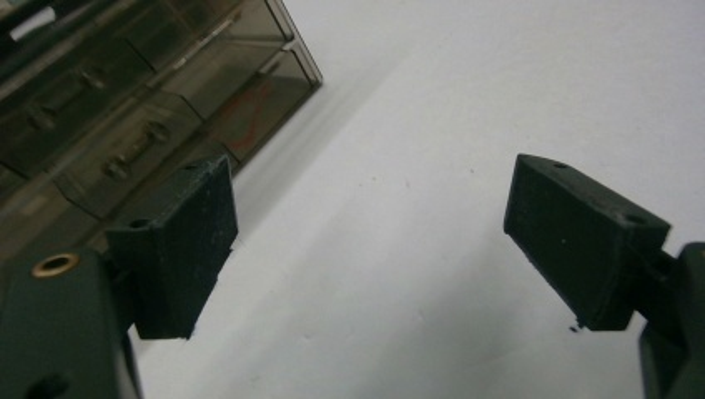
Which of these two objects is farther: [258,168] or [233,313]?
[258,168]

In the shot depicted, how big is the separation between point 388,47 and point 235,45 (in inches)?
4.07

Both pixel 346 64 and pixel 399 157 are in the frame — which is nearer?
pixel 399 157

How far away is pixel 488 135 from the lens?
168 mm

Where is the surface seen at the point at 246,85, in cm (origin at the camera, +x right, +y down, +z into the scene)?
(-6.1, -6.6, 20.9)

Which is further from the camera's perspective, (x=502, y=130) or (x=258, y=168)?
(x=258, y=168)

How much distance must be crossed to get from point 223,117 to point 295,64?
5.9 centimetres

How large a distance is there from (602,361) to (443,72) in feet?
0.53

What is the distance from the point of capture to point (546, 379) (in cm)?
10.4

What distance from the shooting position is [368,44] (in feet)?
0.85

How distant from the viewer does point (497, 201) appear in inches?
5.71

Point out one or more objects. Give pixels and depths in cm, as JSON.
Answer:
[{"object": "drawer box", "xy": [142, 107], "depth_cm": 17.3}]

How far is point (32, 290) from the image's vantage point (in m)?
0.06

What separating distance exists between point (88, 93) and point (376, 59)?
0.17 metres

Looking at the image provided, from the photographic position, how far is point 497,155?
0.16 metres

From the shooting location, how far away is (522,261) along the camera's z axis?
12.7 centimetres

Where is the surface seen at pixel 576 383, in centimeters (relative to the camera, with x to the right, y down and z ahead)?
(6.3, 5.2, 10.1)

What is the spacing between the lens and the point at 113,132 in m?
0.17
